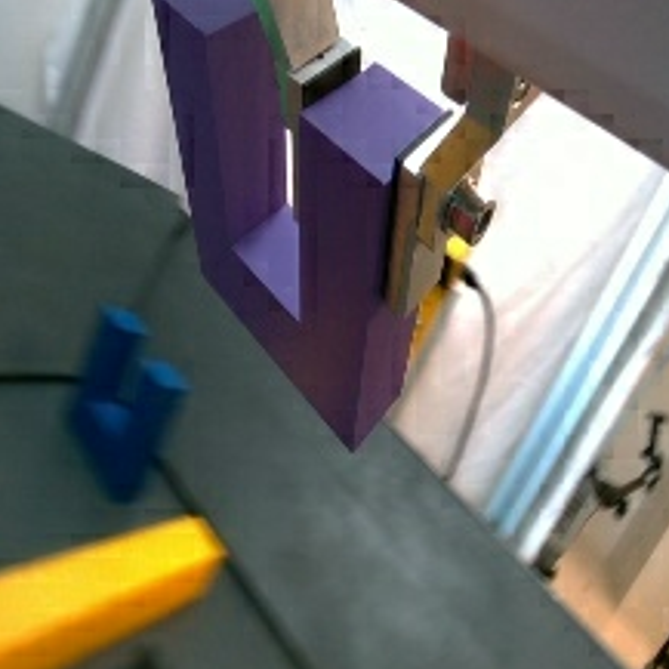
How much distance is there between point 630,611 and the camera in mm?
3516

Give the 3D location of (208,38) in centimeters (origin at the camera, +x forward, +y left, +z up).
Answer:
(14.5, 3.8, 6.7)

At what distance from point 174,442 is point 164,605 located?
0.570 ft

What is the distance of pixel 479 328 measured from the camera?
0.583 metres

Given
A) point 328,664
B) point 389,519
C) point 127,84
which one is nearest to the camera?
point 328,664

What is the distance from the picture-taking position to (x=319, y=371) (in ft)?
0.585

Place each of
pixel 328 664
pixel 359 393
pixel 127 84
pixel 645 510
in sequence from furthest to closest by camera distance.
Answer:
1. pixel 645 510
2. pixel 127 84
3. pixel 328 664
4. pixel 359 393

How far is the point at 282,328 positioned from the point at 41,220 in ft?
1.436

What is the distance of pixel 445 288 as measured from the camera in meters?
0.570

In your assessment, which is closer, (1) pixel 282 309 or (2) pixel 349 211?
(2) pixel 349 211

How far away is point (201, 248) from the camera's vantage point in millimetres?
214

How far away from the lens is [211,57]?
0.487 feet

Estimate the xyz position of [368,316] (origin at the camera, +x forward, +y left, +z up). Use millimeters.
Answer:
(141, -10, 4)

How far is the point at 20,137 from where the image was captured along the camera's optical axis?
1.617ft

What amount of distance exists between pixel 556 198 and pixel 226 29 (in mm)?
512

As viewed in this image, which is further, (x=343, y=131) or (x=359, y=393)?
(x=359, y=393)

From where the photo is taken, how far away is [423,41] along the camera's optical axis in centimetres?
67.0

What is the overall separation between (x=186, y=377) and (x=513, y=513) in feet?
1.279

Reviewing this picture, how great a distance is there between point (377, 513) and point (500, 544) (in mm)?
127

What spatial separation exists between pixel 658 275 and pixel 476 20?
19.91 inches

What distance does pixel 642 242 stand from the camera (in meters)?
0.490

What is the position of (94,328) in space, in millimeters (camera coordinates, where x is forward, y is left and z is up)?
(552, 277, 5)

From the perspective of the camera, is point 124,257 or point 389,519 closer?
point 389,519
